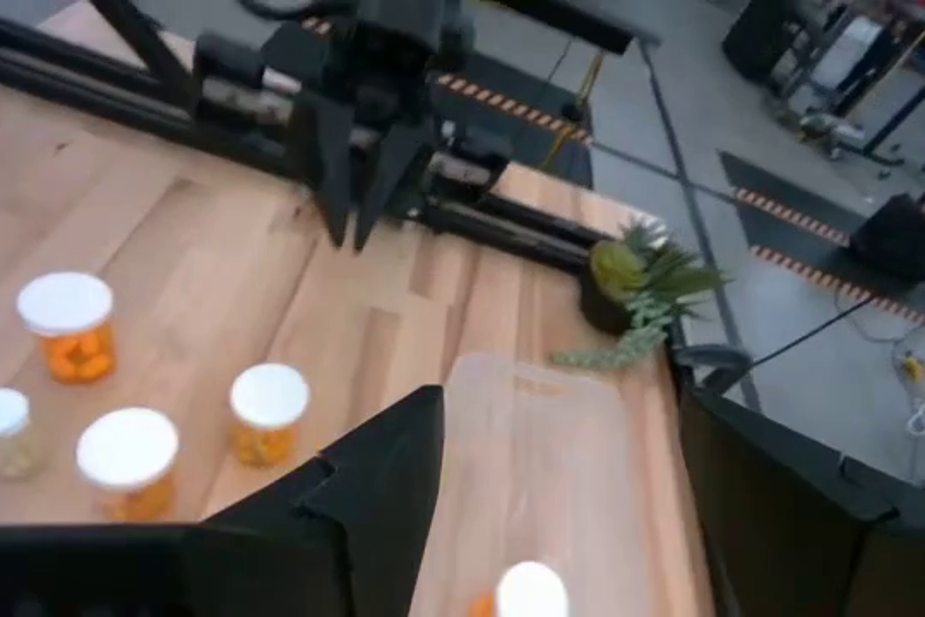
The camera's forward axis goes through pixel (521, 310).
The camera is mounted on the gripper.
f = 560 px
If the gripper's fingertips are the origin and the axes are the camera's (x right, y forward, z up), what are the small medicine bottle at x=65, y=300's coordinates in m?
(-0.282, 0.223, 0.025)

